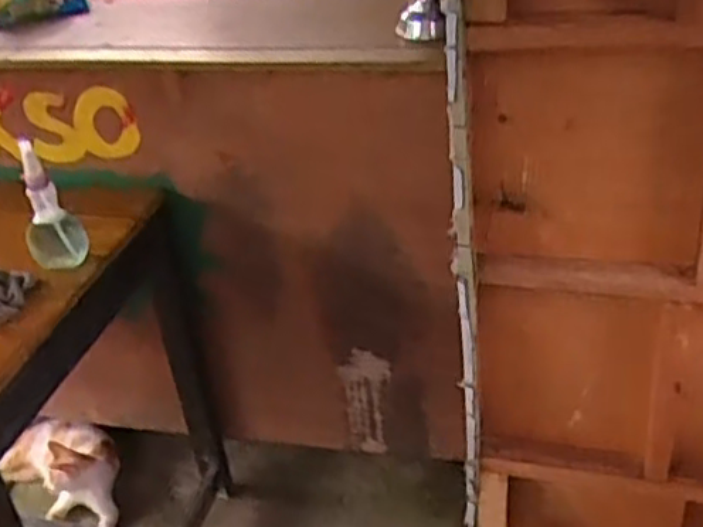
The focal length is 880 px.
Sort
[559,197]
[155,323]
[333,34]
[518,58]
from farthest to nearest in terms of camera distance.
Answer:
[155,323] → [333,34] → [559,197] → [518,58]

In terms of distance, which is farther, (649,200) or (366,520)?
(366,520)

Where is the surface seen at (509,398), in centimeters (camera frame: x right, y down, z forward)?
(24.3, 20.8, 135.9)

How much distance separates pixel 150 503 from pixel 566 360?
4.369 feet

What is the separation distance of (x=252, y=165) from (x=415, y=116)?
0.951 ft

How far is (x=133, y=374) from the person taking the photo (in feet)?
6.025

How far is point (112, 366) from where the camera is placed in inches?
71.73

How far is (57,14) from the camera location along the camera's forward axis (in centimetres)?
151.9

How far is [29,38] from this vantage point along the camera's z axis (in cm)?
159.0

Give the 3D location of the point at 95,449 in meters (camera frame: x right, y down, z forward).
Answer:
(-0.550, 0.401, 1.889)

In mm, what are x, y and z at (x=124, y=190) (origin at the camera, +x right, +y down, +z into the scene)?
(-369, -118, 1427)

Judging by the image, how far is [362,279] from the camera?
4.943 ft

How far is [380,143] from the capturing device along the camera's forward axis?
1374 mm

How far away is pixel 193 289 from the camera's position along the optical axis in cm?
160.8

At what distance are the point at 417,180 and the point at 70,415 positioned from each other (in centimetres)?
101.0

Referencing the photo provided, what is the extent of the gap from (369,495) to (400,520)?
96 mm

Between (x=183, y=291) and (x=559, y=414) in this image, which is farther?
(x=183, y=291)

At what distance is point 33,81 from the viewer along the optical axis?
1409mm

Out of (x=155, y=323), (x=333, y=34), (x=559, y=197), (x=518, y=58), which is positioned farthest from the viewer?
(x=155, y=323)

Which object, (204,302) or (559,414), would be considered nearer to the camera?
(559,414)

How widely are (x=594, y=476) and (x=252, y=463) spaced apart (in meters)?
0.816

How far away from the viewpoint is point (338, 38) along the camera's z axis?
1366 millimetres

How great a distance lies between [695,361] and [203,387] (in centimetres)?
97.7
